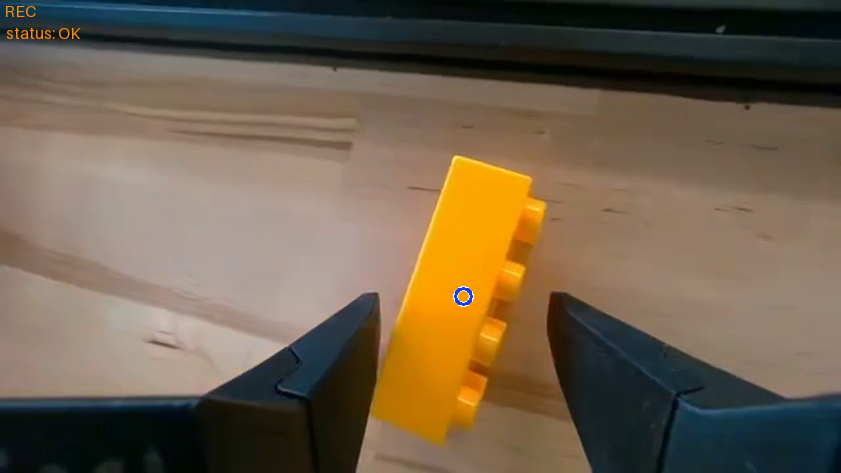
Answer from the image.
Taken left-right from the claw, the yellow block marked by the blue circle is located 0.002 meters to the left.
